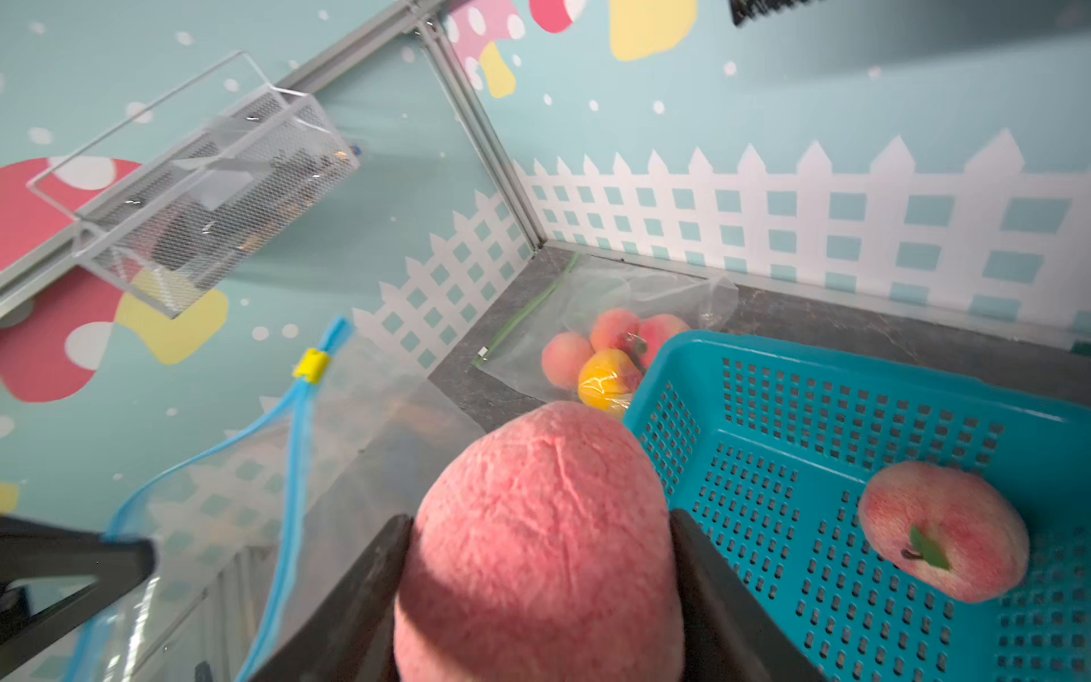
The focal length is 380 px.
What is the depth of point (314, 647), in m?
0.062
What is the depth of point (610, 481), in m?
0.080
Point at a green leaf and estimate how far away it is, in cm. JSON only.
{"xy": [926, 545], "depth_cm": 23.2}
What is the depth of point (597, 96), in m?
0.503
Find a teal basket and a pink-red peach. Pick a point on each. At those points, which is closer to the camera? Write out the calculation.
Teal basket: pixel (767, 424), depth ≈ 35.3 cm
Pink-red peach: pixel (615, 328), depth ≈ 47.6 cm
Depths: 35.3 < 47.6
Closer: teal basket
